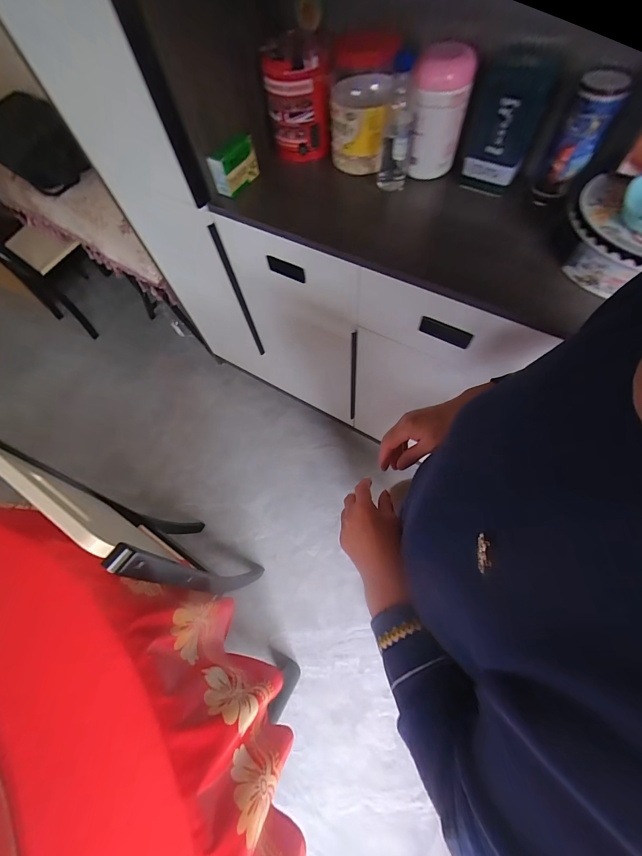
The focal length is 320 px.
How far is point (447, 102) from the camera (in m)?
0.585
